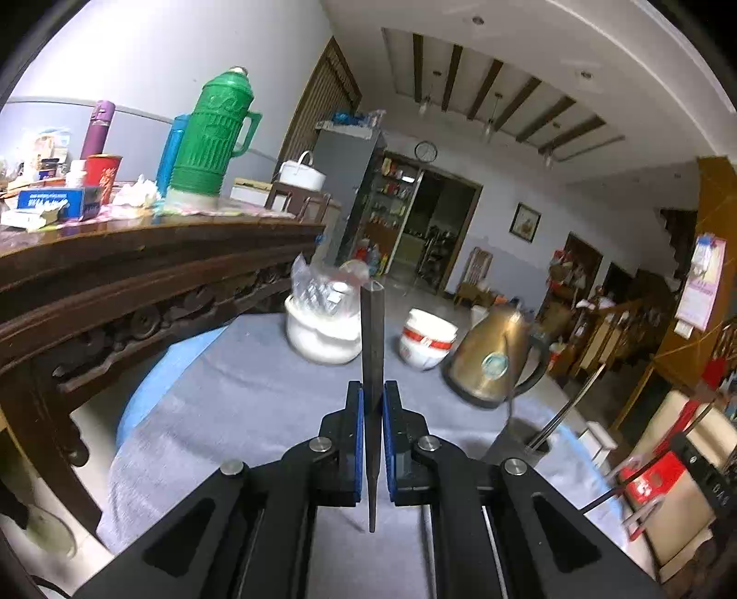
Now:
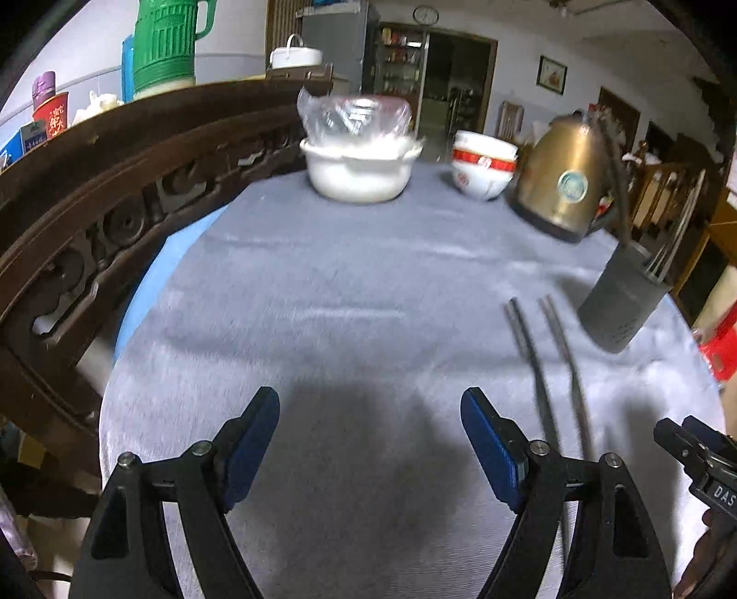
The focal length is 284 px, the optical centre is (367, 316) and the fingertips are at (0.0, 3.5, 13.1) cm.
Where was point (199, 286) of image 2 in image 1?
[197, 402]
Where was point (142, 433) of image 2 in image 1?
[149, 494]
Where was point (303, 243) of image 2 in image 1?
[276, 389]
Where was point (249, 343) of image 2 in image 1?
[234, 456]
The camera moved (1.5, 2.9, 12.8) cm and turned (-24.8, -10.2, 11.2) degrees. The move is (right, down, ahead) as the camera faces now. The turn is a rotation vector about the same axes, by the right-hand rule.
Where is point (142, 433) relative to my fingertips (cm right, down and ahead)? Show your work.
Match in image 1: (149, 494)
Lens distortion: noticeable, but triangulation still works here
Corrected for the turn = (149, 494) rotated by (24.8, 10.2, -11.2) degrees = (264, 368)
Parallax in x = 264 − 142 = 122 px
Pixels from centre = 264 − 367 = -103 px
Depth = (focal length × move right − pixels from centre × move ahead) / parallax = (284 × 1.5 − (-103) × 12.8) / 122 = (426 − (-1318.4)) / 122 = 1744.4 / 122 = 14.3 cm
Right of the camera ≈ -16.3 cm
Down from the camera ≈ 8.5 cm
From the fingertips = (right, down, depth) − fingertips = (-16.3, 8.5, 14.3) − (0.0, 3.5, 13.1) = (-16.3, 5.0, 1.2) cm
Between the fingers? no
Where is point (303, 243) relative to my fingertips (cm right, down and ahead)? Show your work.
Match in image 1: (276, 389)
Lens distortion: too large to triangulate
Estimated depth ≈ 30.6 cm
Right of the camera ≈ -7.2 cm
Down from the camera ≈ -8.2 cm
From the fingertips = (right, down, depth) − fingertips = (-7.2, -8.2, 30.6) − (0.0, 3.5, 13.1) = (-7.2, -11.7, 17.5) cm
Between the fingers? no
